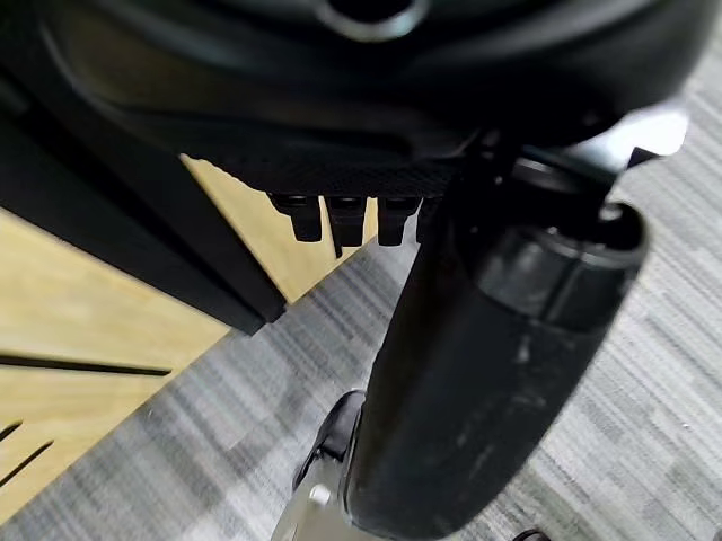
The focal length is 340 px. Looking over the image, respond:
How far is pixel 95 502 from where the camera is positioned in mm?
545

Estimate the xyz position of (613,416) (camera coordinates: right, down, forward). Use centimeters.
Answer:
(42.7, 24.2, 62.2)

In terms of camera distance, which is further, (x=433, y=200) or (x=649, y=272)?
(x=649, y=272)

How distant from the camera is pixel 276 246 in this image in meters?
0.392

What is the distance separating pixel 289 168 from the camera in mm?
66

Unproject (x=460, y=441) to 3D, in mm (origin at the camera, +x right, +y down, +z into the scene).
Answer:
(16, 30, 65)

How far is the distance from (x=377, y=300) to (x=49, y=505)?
0.635 meters

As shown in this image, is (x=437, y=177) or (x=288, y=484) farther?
(x=288, y=484)

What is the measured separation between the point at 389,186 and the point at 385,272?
1.952 feet

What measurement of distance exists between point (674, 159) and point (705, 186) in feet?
0.308

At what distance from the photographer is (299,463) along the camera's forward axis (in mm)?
574

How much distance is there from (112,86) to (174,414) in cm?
67.2

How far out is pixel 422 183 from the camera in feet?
0.243

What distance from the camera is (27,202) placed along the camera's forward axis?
0.176 m

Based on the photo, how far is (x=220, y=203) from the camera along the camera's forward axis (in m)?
0.275

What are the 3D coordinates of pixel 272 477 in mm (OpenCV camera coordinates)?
(-175, 322, 568)

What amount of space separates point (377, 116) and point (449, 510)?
0.082 m

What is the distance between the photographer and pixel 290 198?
0.384 feet

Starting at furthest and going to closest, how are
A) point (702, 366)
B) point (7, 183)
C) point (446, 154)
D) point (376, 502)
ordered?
point (702, 366) → point (7, 183) → point (376, 502) → point (446, 154)

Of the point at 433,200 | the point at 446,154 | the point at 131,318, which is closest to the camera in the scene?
the point at 446,154

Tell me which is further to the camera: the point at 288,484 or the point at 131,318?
the point at 288,484

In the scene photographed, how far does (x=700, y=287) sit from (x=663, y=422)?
30.0 centimetres

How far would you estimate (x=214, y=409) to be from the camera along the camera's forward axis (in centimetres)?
58.9
